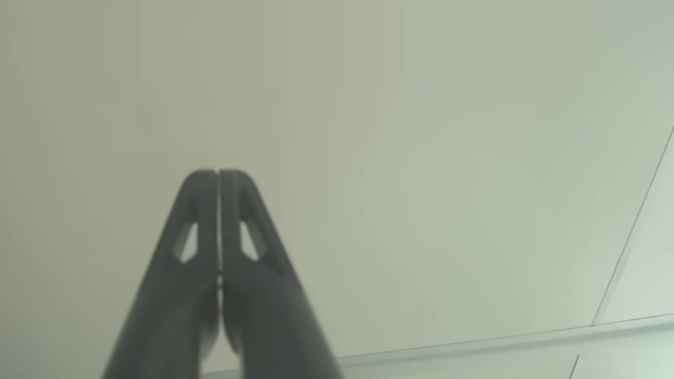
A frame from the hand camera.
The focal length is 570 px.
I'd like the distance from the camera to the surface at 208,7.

0.639 m

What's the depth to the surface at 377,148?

0.819 m

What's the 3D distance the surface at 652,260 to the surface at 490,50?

0.556 m

